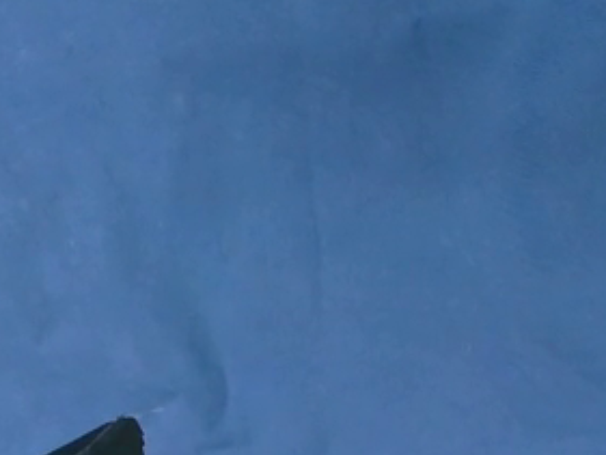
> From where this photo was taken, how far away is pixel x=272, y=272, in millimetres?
273 mm.
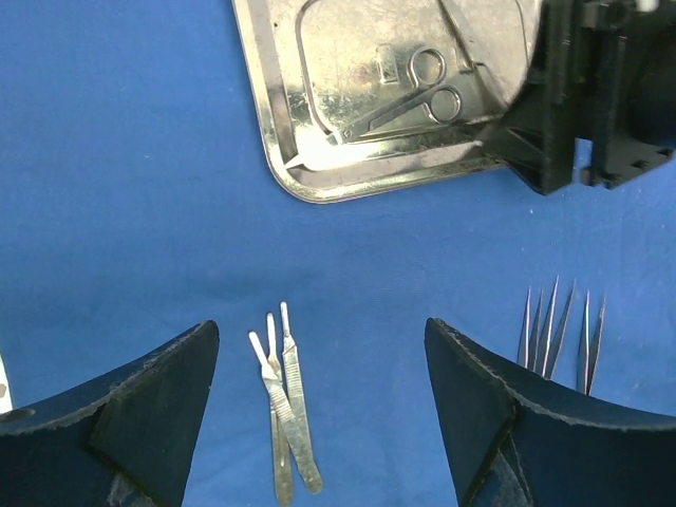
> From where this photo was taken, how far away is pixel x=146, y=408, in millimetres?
91 mm.
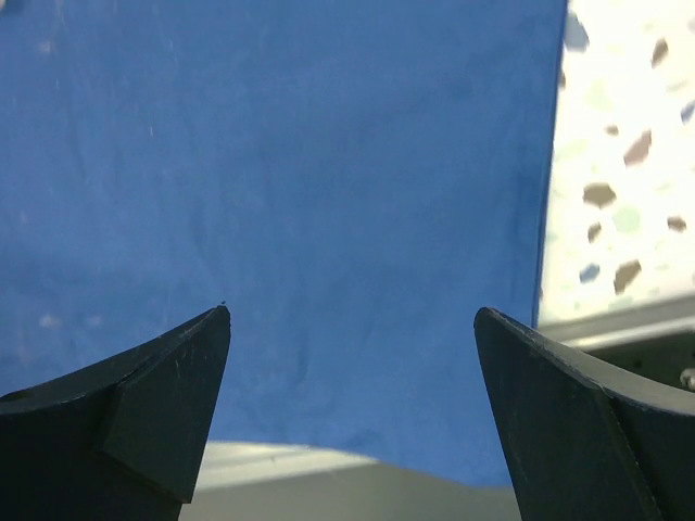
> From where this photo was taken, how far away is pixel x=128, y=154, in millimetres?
277 mm.
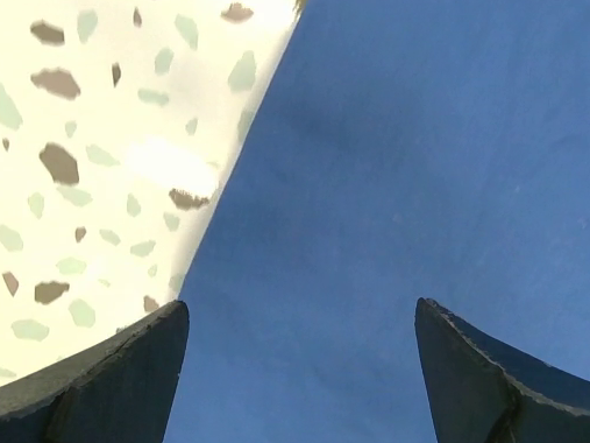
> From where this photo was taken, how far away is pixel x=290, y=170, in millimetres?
225 mm.
